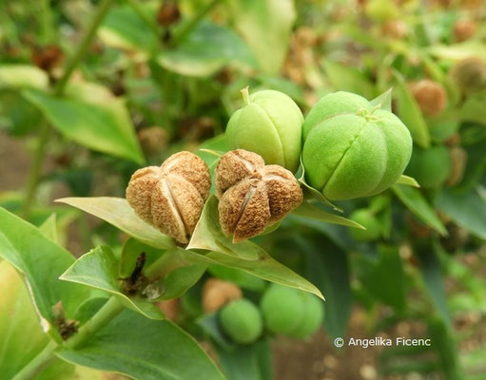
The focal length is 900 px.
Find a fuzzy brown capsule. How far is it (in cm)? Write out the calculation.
Position in the image: (171, 194)
Edges: (149, 222), (199, 158)
Apparent size = √((199 − 149)² + (222 − 158)²) = 81 px
True size ≈ 1.2 cm
Depth = focal length × true size ÷ apparent size = 900 × 1.2 ÷ 81 = 13.3 cm
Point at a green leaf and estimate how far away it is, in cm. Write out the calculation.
Position in the image: (90, 123)
Edges: (22, 92), (141, 151)
Apparent size = √((141 − 22)² + (151 − 92)²) = 133 px
True size ≈ 3.9 cm
Depth = focal length × true size ÷ apparent size = 900 × 3.9 ÷ 133 = 26.4 cm
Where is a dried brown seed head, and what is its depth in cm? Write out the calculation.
Position in the image: (255, 198)
Edges: (220, 219), (293, 176)
Apparent size = √((293 − 220)² + (219 − 176)²) = 85 px
True size ≈ 1.2 cm
Depth = focal length × true size ÷ apparent size = 900 × 1.2 ÷ 85 = 12.7 cm
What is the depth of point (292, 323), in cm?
21.0
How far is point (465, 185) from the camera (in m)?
0.247
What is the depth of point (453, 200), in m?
0.245
